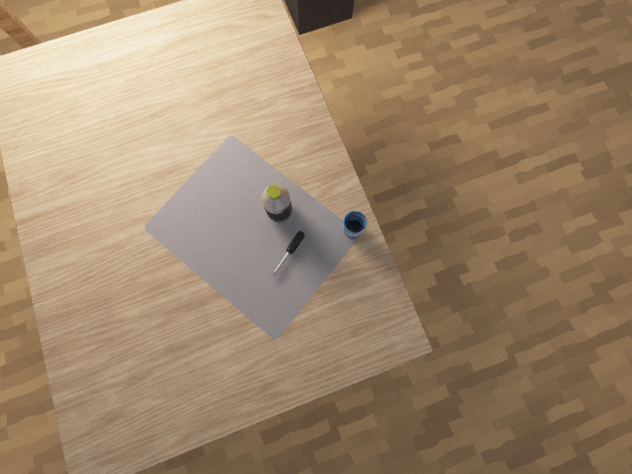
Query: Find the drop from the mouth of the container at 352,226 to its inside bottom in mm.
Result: 63 mm
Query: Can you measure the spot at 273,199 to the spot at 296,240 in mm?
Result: 131 mm
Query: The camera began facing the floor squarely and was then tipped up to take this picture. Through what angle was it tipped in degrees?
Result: 13°
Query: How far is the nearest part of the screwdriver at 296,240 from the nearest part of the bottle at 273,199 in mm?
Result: 43 mm
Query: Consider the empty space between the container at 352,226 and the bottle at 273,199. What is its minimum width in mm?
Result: 129 mm
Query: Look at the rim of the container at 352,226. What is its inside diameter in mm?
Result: 50 mm
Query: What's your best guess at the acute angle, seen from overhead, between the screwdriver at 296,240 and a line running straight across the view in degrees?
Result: 57°
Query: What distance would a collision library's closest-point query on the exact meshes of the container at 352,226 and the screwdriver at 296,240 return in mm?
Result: 94 mm
